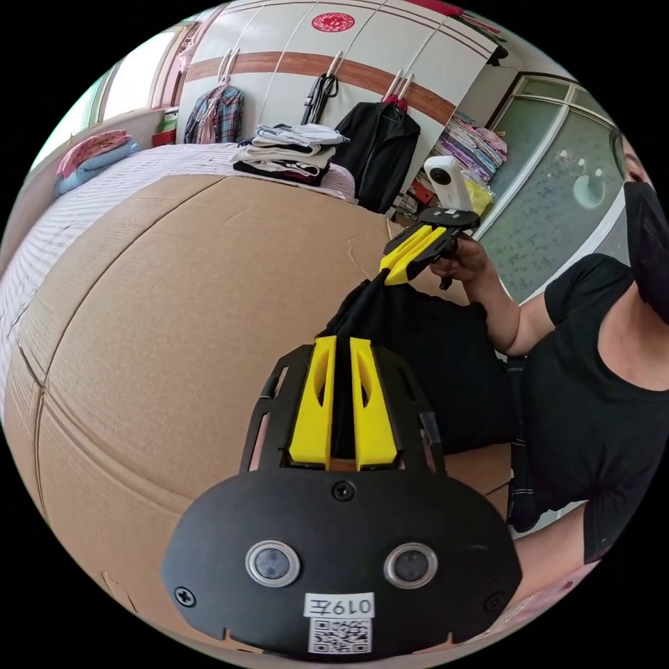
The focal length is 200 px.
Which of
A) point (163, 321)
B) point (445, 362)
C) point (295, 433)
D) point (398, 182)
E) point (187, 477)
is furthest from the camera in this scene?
point (398, 182)

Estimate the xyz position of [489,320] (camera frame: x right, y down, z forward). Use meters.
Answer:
(0.301, -0.036, 0.320)

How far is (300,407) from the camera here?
0.256 ft

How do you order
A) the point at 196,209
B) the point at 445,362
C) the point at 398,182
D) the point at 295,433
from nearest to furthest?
1. the point at 295,433
2. the point at 445,362
3. the point at 196,209
4. the point at 398,182

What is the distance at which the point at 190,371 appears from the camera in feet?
0.535

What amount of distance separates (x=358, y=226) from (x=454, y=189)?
0.832 feet

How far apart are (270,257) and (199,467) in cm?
28.3

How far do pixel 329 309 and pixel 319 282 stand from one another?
50 millimetres

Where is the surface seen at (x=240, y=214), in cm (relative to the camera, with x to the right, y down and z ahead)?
(-19.5, -24.8, 31.7)

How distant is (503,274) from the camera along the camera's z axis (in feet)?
3.776

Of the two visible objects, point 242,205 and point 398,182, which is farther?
point 398,182

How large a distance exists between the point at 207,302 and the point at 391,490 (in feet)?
0.830

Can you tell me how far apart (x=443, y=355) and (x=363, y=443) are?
0.733ft

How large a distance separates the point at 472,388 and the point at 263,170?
0.843m

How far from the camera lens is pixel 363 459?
61 mm

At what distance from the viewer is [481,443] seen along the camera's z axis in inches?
7.99

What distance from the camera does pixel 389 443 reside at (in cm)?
6.5

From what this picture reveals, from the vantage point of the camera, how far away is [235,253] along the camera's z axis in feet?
0.855

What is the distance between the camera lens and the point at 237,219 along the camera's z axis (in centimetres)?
30.8

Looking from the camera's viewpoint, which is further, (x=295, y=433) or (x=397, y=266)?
(x=397, y=266)

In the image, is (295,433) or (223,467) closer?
(295,433)

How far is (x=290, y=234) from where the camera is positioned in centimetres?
32.3

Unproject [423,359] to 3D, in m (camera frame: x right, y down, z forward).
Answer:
(0.109, 0.025, 0.236)
